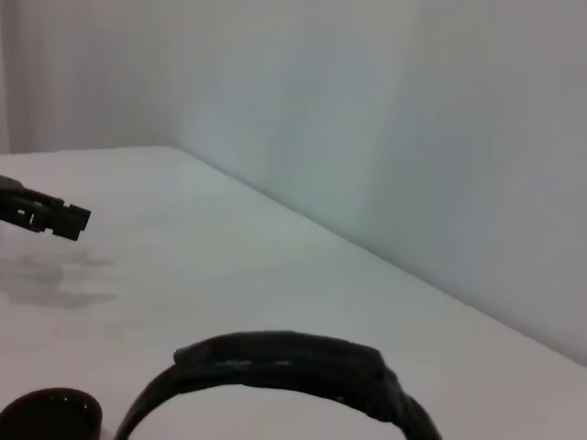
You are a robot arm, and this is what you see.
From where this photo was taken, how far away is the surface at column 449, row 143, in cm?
54.5
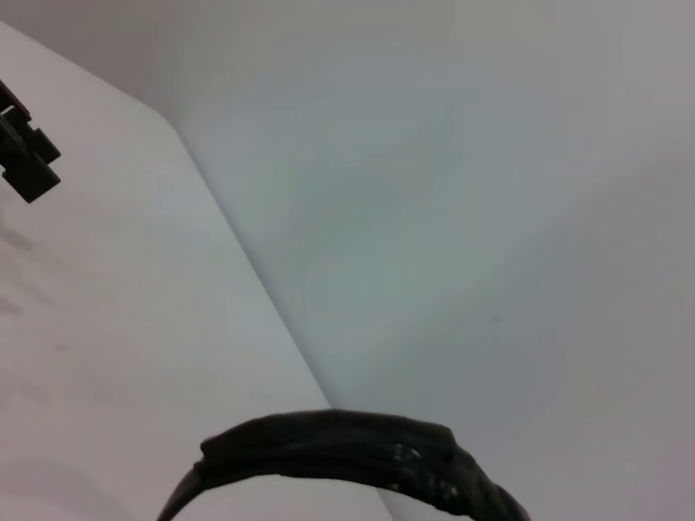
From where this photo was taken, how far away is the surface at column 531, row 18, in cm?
57.1
